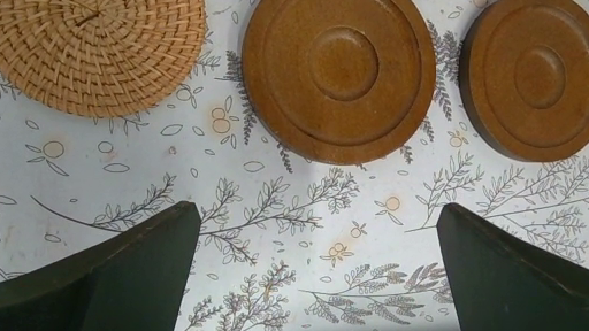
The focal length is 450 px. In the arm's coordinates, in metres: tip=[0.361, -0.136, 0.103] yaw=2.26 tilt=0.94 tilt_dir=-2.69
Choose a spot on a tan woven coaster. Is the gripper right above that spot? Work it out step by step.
Tan woven coaster: at (88, 10)
Where the gripper would land: (265, 195)
Gap right in the image ≈ -0.084 m
Gap up in the image ≈ 0.088 m
Image right, in the arm's axes = (cos(yaw), sin(yaw)) = (cos(2.26), sin(2.26)) = (-0.636, 0.772)
Image up, in the arm's axes = (-sin(yaw), cos(yaw)) = (-0.772, -0.636)
Move = gap right * image right + gap up * image up = -0.084 * (-0.636, 0.772) + 0.088 * (-0.772, -0.636) = (-0.015, -0.121) m
Goal = tip + move = (0.361, -0.136) + (-0.015, -0.121) = (0.346, -0.257) m
Length of the move = sqrt((-0.015)^2 + (-0.121)^2) = 0.122 m
Lined up (within 0.02 m)? 0.122 >= 0.02, so no
